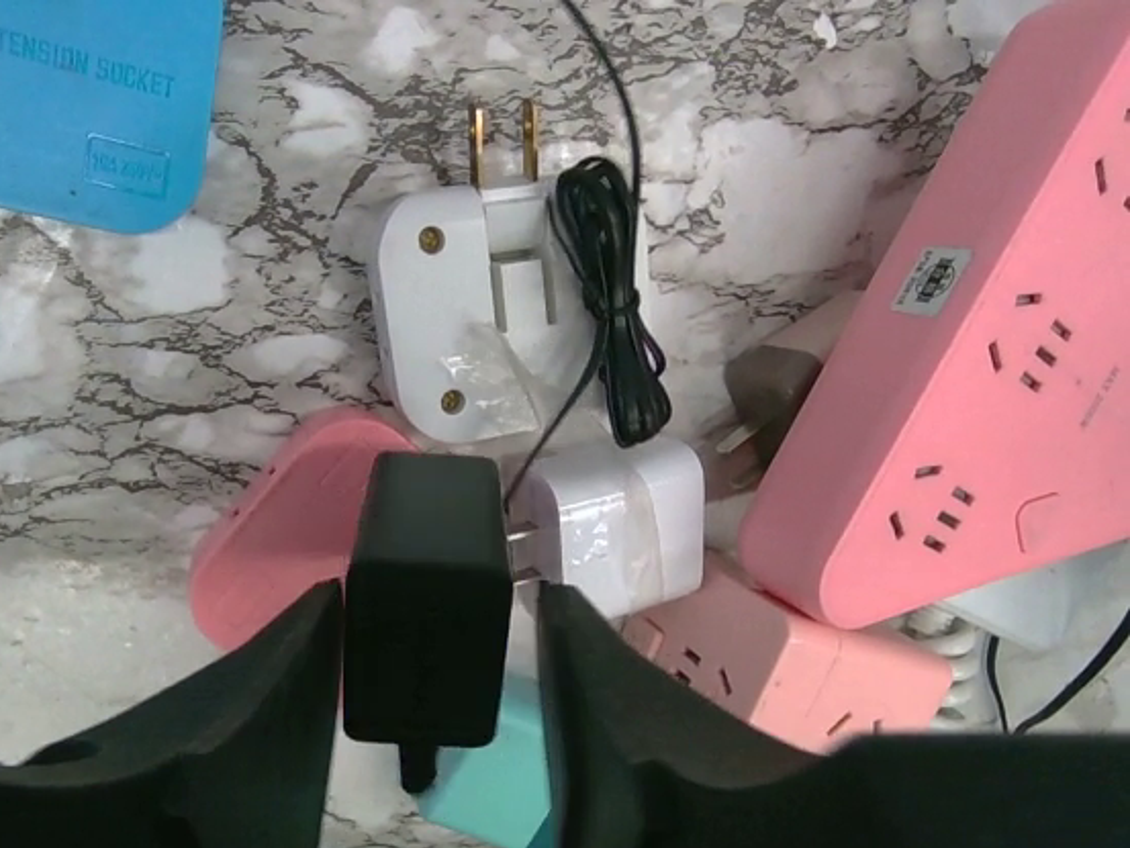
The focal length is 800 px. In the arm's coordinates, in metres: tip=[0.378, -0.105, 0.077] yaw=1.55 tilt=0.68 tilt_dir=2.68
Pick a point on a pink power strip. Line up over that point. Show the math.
Pink power strip: at (287, 536)
Going straight down, the gripper lands at: (446, 601)
Gap right in the image ≈ -0.024 m
Gap up in the image ≈ 0.001 m
Image right, in the arm's axes = (cos(yaw), sin(yaw)) = (cos(1.55), sin(1.55)) = (0.021, 1.000)
Image up, in the arm's axes = (-sin(yaw), cos(yaw)) = (-1.000, 0.021)
Move = gap right · image right + gap up · image up = -0.024 · (0.021, 1.000) + 0.001 · (-1.000, 0.021) = (-0.002, -0.024) m
Goal = tip + move = (0.378, -0.105) + (-0.002, -0.024) = (0.376, -0.129) m
Distance to move = √((-0.002)² + (-0.024)²) = 0.024 m
Lined up before the move (within 0.02 m)? 0.024 ≥ 0.02, so no
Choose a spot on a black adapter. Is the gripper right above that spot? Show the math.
Black adapter: at (428, 587)
Going straight down, the gripper lands at: (446, 601)
Gap right in the image ≈ -0.007 m
Gap up in the image ≈ 0.009 m
Image right, in the arm's axes = (cos(yaw), sin(yaw)) = (cos(1.55), sin(1.55)) = (0.021, 1.000)
Image up, in the arm's axes = (-sin(yaw), cos(yaw)) = (-1.000, 0.021)
Move = gap right · image right + gap up · image up = -0.007 · (0.021, 1.000) + 0.009 · (-1.000, 0.021) = (-0.009, -0.007) m
Goal = tip + move = (0.378, -0.105) + (-0.009, -0.007) = (0.369, -0.112) m
Distance to move = √((-0.009)² + (-0.007)²) = 0.011 m
Lined up (within 0.02 m)? 0.011 < 0.02, so yes
